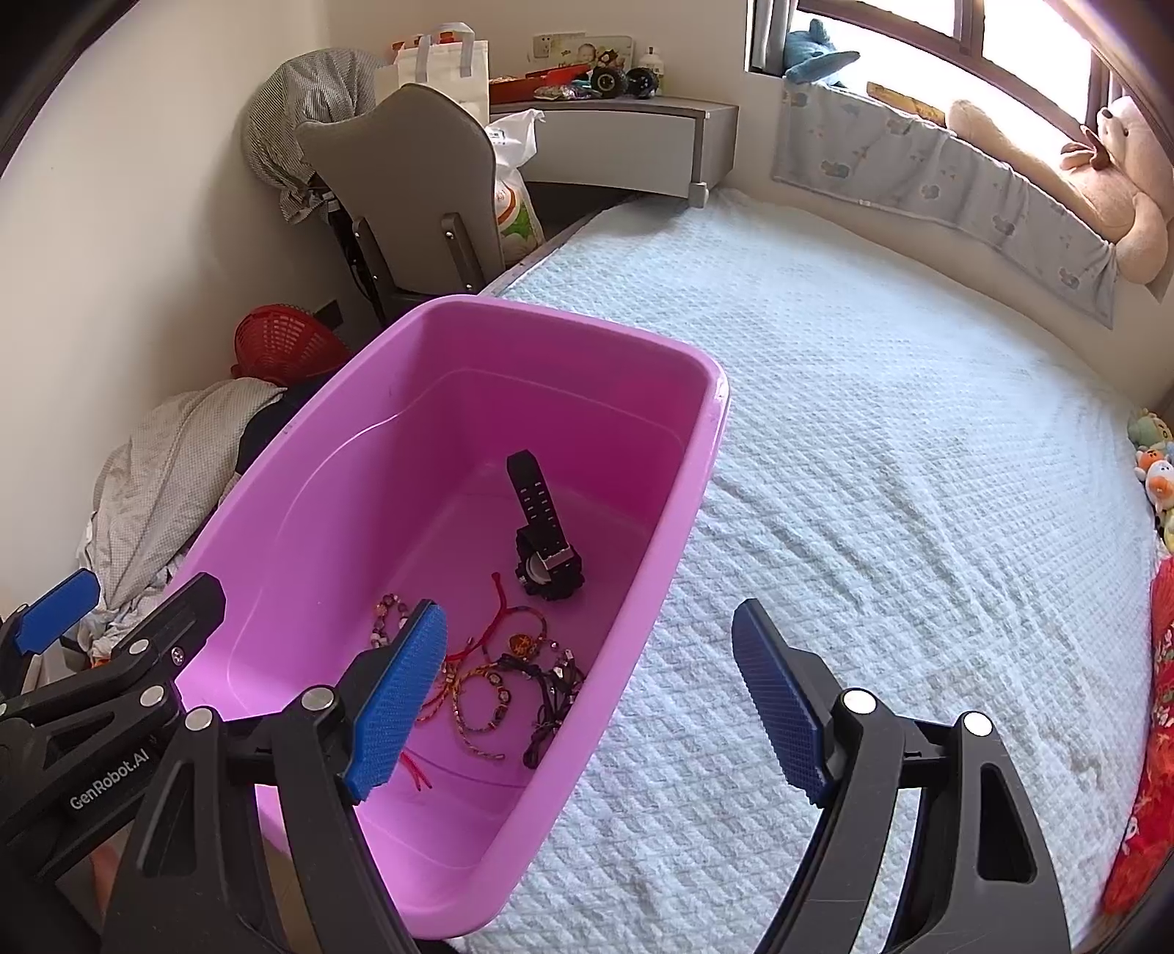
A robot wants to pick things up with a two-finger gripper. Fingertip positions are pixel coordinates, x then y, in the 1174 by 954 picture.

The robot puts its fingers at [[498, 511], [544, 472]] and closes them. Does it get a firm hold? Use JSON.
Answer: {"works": true}

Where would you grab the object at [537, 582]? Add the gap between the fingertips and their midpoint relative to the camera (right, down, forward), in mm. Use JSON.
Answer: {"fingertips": [[505, 514], [550, 476]], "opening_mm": 45, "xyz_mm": [-44, -4, 318]}

